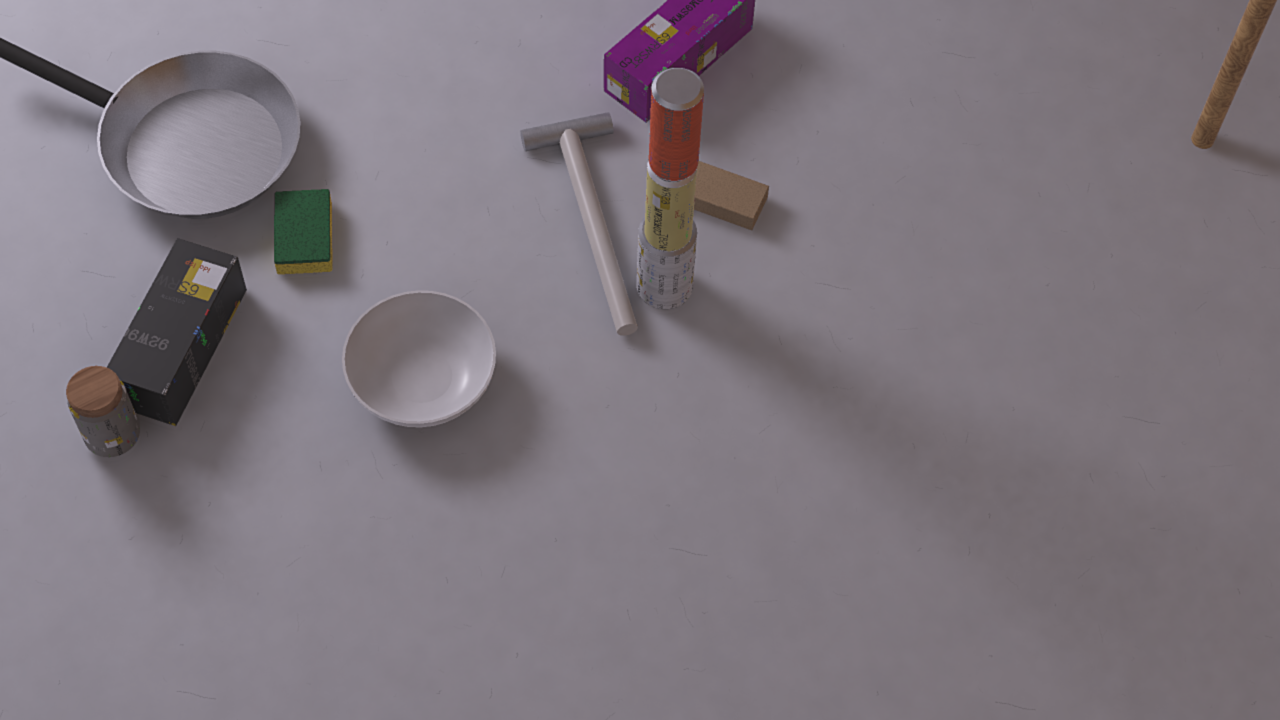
I'd like the distance from the camera to the spot at pixel (170, 154). -> About 2.52 meters
Give me the range from the camera to the spot at pixel (23, 711). -> About 2.17 meters
What's the distance to the spot at pixel (917, 249) from the camera position? -> About 2.48 meters
Depth of the pan at (187, 129) from the viewer? -> About 2.54 meters
Length of the straight line joining the bowl at (419, 358) and the pan at (187, 129)? -> About 0.43 meters
Please verify whether the lens is less than 1 meter from the bowl at (419, 358). -> No
What distance is the jar at (102, 411) from the camera at? -> About 2.23 meters
